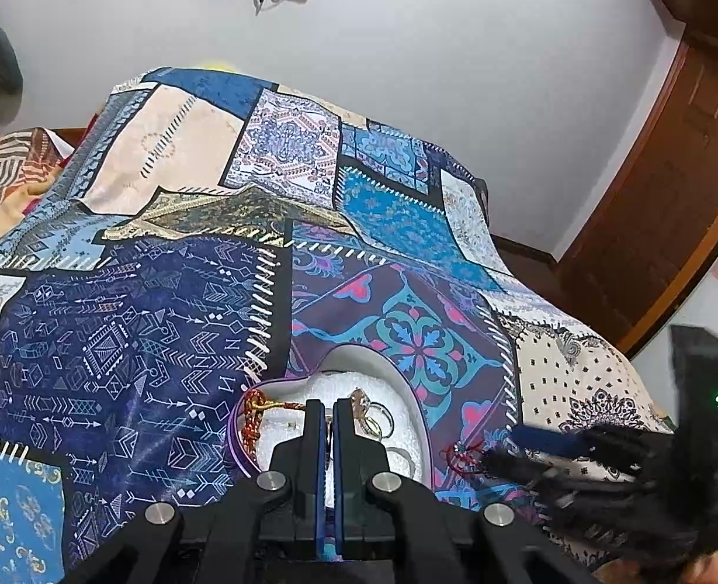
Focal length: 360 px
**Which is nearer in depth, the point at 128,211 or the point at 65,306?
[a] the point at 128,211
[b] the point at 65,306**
b

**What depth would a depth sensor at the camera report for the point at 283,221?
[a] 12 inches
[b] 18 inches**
a

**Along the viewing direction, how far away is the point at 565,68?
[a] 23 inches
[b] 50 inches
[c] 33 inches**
b

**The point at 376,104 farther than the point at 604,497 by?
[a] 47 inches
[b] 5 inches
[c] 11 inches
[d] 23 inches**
a

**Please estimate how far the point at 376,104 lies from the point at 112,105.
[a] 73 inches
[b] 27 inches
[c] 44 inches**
c

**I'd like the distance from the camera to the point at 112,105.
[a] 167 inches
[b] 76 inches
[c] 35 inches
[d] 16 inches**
d

